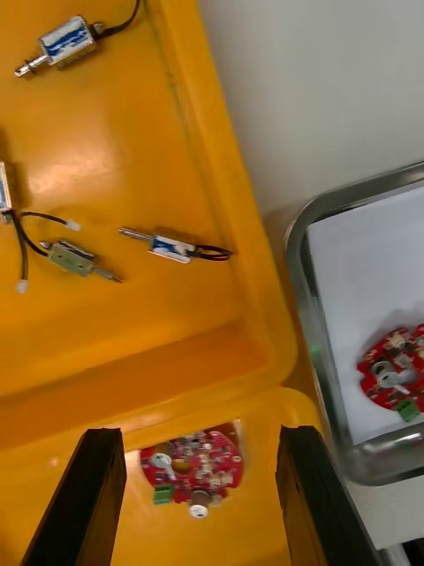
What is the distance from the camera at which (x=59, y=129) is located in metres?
0.228

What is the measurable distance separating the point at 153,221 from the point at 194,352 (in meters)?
0.101

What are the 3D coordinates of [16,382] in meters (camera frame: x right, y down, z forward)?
(-0.154, 0.089, 0.282)

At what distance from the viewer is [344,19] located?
218mm

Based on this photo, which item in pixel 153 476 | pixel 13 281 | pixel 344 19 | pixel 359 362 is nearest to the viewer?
pixel 344 19

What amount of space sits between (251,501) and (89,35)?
1.307ft

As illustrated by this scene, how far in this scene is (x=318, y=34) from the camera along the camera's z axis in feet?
0.720

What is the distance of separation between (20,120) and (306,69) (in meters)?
0.190

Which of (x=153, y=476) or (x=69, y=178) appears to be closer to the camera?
(x=69, y=178)

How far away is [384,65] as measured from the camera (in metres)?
0.227

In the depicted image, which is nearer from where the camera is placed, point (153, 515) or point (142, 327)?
point (142, 327)

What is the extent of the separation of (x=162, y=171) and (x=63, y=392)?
0.608ft

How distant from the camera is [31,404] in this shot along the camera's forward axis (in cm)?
27.0

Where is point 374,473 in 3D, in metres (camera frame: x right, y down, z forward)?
(0.148, 0.173, 0.298)

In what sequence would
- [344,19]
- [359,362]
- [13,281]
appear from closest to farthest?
[344,19] < [13,281] < [359,362]

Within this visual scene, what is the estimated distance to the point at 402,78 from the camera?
229 millimetres

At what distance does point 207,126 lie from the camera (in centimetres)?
17.1

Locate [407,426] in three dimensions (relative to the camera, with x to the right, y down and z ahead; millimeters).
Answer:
(187, 140, 314)

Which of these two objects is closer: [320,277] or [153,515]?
[320,277]

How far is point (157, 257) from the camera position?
0.844 feet

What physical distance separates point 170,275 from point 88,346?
0.289 ft

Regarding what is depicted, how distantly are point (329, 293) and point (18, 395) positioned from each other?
0.265 metres

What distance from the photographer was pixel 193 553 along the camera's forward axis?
0.348 meters
